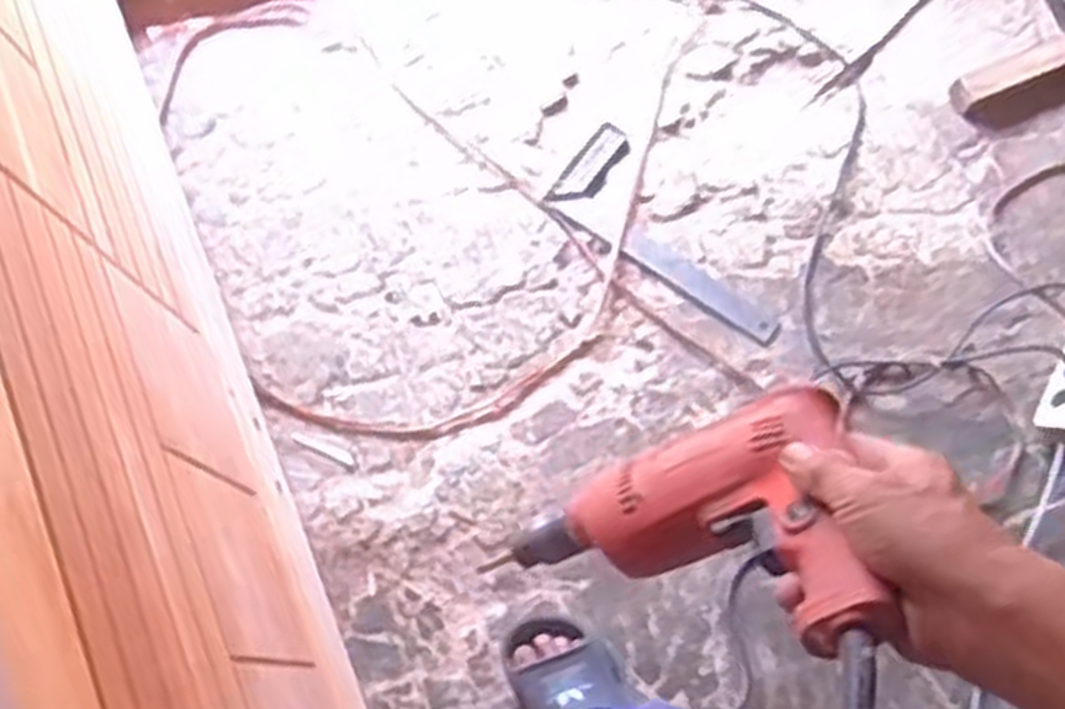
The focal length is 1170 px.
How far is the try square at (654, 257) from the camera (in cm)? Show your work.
Edge pixels: (557, 174), (780, 330)
Real size ~ 36.2 cm
Apparent size = sqrt((780 - 557)**2 + (330 - 174)**2) = 272 px
Depth = focal length * real size / apparent size = 1170 * 36.2 / 272 = 155.7 cm
